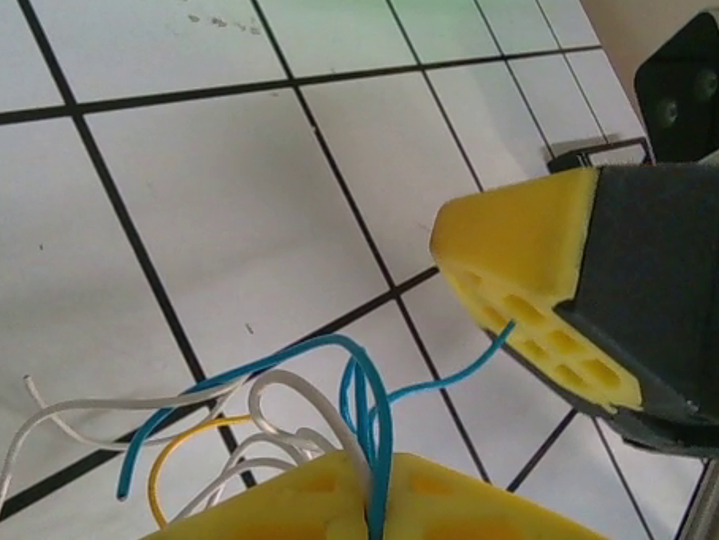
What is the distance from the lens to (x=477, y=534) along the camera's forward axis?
0.072m

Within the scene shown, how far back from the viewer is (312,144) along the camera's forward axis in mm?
263

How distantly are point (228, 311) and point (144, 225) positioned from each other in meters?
0.039

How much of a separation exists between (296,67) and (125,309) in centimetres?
13.9

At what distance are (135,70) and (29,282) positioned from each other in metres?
0.087

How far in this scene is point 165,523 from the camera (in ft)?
0.559

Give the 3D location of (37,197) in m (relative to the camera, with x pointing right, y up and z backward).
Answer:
(-0.093, 0.021, -0.179)

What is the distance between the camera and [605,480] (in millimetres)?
328

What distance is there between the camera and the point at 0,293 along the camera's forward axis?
0.164 m

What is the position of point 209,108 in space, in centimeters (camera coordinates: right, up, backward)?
(-5.6, 6.0, -23.2)

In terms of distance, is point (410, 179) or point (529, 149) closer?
point (410, 179)

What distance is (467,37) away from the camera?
0.387 meters

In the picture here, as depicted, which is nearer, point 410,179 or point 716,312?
point 716,312

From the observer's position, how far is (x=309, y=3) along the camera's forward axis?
292 mm

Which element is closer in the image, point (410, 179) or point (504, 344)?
point (504, 344)

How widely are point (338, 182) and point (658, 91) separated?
126 millimetres

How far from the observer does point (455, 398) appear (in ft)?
0.890
